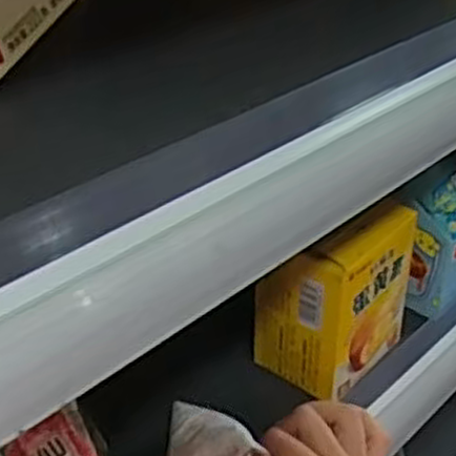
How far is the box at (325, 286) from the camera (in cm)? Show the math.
Opposite edges: (260, 366), (416, 211)
Actual size: about 14.2 cm
Size in pixels = sqrt((416 - 260)^2 + (366 - 211)^2) = 220 px
Focal length: about 830 px
Depth = focal length * actual size / size in pixels = 830 * 14.2 / 220 = 53.6 cm
